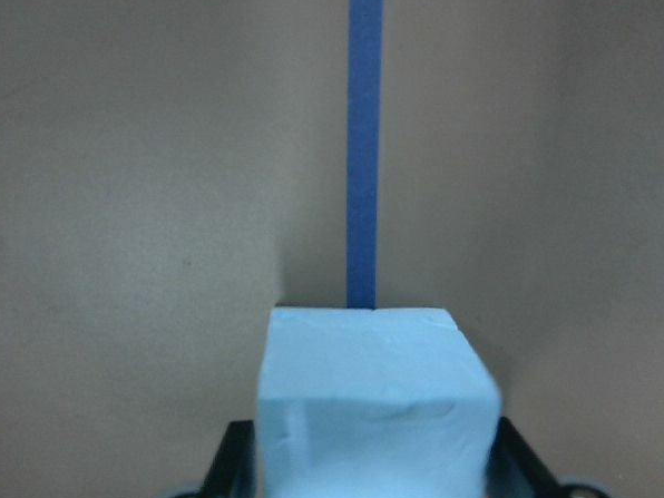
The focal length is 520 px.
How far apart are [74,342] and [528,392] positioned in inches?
6.60

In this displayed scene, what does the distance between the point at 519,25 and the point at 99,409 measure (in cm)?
19.6

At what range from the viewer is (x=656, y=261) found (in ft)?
0.581

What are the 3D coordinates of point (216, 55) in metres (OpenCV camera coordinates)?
(-0.035, -0.059, 0.159)

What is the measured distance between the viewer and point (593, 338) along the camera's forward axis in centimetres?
18.6

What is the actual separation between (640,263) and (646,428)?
0.068 metres

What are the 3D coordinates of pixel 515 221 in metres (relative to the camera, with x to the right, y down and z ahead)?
(0.061, -0.009, 0.173)

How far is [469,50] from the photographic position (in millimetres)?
158

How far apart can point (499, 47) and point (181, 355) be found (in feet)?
0.488

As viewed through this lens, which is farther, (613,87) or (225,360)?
(225,360)

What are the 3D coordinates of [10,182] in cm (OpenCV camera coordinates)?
(-10.6, -2.2, 17.0)

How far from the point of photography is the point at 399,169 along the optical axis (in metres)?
0.169

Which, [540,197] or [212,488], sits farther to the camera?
[540,197]

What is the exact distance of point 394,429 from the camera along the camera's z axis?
14.5 cm

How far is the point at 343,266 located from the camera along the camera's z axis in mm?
178

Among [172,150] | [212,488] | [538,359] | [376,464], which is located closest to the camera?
[212,488]

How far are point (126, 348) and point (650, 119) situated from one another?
19.2 cm

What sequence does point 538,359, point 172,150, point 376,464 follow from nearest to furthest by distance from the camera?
point 376,464 < point 172,150 < point 538,359

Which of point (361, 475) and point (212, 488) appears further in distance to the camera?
point (361, 475)

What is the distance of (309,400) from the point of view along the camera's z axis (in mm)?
141

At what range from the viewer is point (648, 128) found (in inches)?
6.48

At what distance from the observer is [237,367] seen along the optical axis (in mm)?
189

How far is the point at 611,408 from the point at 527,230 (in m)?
0.079
